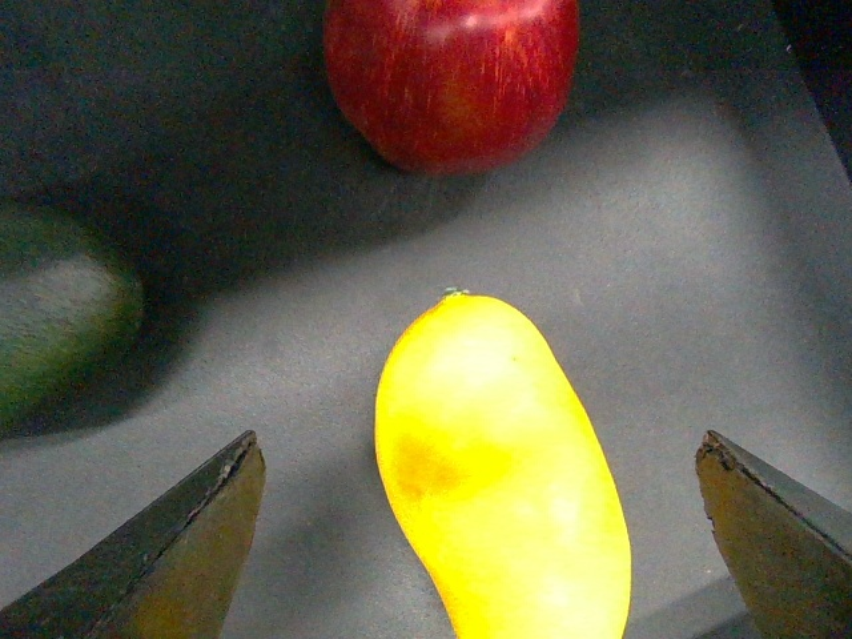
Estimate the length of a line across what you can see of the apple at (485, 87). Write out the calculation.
Actual size ≈ 6.7 cm
Edge pixels: (330, 87), (570, 87)
Size in the image = 570 - 330 = 240 px
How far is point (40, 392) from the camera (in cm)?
13.4
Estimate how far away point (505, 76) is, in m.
0.126
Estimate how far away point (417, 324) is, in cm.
15.3
